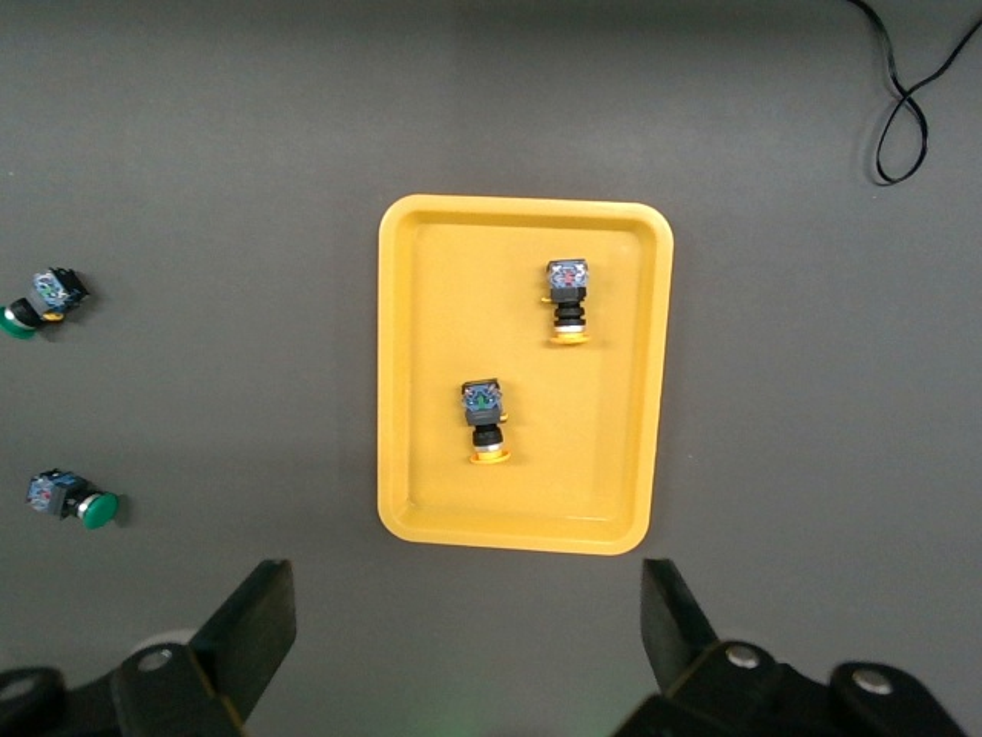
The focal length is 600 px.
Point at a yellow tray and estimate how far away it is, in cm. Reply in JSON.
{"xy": [402, 369], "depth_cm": 58.2}
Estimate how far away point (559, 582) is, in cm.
62.1
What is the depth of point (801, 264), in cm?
54.9
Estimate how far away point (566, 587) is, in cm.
62.1
